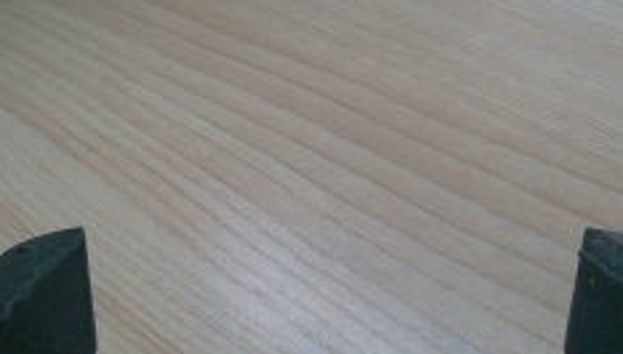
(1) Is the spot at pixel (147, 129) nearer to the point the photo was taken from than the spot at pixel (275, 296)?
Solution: no
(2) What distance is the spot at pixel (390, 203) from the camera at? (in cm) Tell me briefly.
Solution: The depth is 15.5 centimetres.
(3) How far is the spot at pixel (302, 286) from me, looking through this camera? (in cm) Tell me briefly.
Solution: I'd estimate 14.1 centimetres.
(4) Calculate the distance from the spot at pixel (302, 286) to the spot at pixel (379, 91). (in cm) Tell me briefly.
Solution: It comes to 7.3 centimetres.
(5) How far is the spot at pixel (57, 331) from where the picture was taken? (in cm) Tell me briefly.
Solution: Somewhere near 7.7 centimetres.
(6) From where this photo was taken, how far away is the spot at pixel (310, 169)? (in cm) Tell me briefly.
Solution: Close to 16.7 centimetres.
